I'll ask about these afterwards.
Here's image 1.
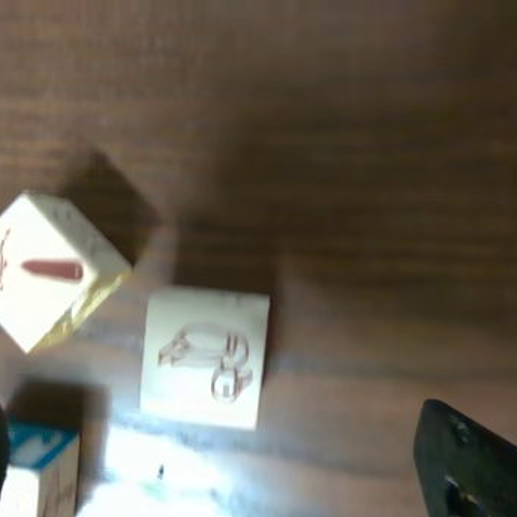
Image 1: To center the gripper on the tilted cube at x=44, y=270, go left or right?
left

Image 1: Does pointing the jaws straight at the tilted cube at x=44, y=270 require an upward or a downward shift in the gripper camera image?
up

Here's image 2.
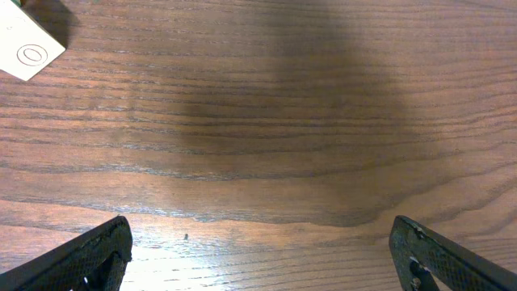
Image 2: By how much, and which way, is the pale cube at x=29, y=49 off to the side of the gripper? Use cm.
left: 13.0

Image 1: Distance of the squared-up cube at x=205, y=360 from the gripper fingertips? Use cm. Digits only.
2.9

